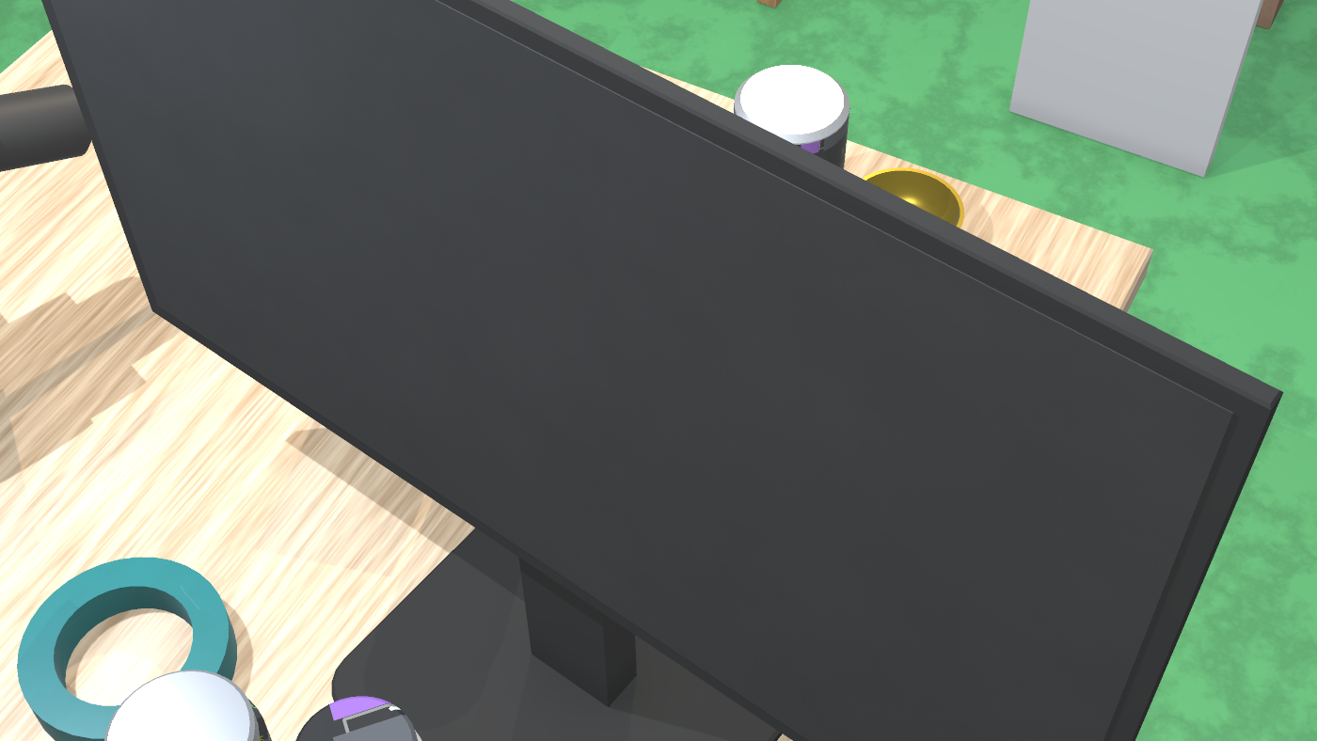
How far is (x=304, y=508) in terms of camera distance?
1.053 metres

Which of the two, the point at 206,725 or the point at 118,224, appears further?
the point at 118,224

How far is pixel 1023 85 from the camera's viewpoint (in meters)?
2.526

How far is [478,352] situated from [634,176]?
0.183 metres

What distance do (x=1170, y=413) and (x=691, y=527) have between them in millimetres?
273

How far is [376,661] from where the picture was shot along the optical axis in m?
0.974

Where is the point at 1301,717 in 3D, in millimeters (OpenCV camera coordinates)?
(716, 386, 1946)

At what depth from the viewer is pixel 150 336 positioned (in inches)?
44.91

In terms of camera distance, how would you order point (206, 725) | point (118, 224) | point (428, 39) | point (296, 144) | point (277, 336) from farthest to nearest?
point (118, 224), point (277, 336), point (206, 725), point (296, 144), point (428, 39)

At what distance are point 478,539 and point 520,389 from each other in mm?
288

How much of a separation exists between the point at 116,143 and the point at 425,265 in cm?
22.1

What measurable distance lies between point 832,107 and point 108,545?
1.703 feet

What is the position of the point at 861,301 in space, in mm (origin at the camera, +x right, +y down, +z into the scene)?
(65, -22, 563)

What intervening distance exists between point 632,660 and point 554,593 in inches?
2.98

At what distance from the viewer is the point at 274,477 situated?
3.502 feet

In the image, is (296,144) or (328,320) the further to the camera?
(328,320)

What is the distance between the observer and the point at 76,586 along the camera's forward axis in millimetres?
991

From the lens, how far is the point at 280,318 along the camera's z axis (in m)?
0.872

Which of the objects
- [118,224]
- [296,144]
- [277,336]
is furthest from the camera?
[118,224]

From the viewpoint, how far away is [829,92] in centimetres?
112.0

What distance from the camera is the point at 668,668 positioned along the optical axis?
969mm

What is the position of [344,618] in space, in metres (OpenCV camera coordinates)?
(-0.180, 0.142, 1.004)

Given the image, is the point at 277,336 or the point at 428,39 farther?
the point at 277,336
